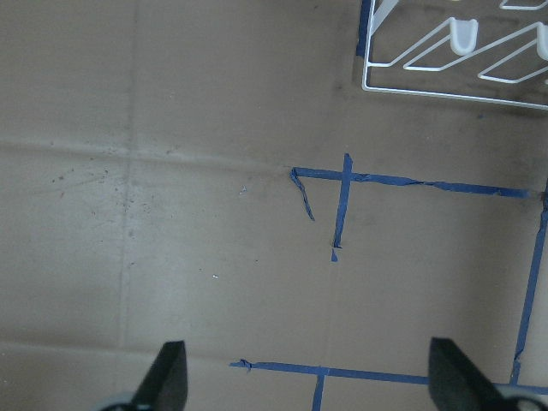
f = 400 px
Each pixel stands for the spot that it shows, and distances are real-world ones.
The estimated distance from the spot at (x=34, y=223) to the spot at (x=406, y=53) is 472 millimeters.
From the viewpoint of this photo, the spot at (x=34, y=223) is 470 millimeters away.
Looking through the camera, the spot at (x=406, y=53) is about 445 millimeters away.
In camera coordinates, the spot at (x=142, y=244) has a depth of 473 millimeters.
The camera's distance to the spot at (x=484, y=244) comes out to 475 millimeters.
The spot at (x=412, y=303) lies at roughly 483 millimeters from the camera.
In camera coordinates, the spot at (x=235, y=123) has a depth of 457 millimeters.
